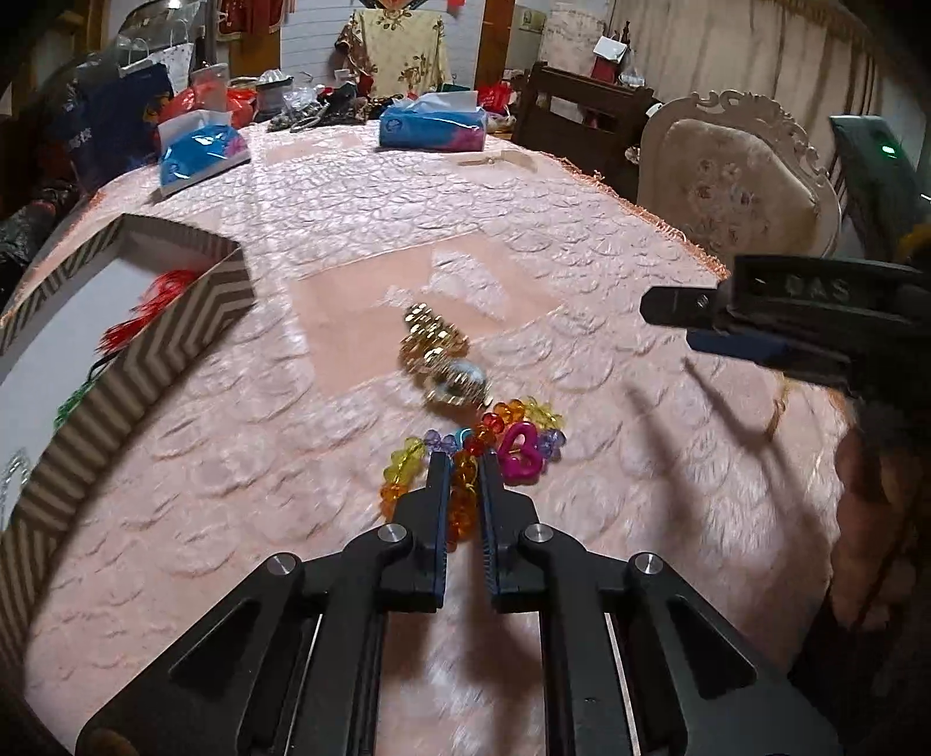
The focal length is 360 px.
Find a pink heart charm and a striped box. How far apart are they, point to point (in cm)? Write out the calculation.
Pink heart charm: pixel (522, 466), depth ≈ 12.9 cm
Striped box: pixel (215, 313), depth ≈ 14.9 cm
Offset across the image ≈ 16.1 cm
Depth offset = 14.9 - 12.9 = 2.0 cm
Total distance = sqrt(offset across the image^2 + depth offset^2) = sqrt(16.1^2 + 2.0^2) = 16.2 cm
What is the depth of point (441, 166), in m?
0.330
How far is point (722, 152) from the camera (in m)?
0.467
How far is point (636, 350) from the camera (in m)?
0.181
